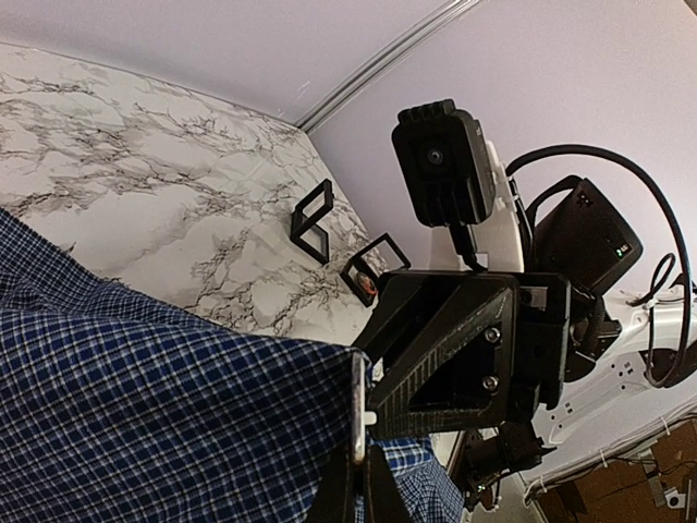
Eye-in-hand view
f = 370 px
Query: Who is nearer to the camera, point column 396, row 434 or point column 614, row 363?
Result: Point column 396, row 434.
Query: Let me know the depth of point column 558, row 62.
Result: About 0.599 m.
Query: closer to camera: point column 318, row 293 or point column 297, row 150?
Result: Point column 318, row 293.
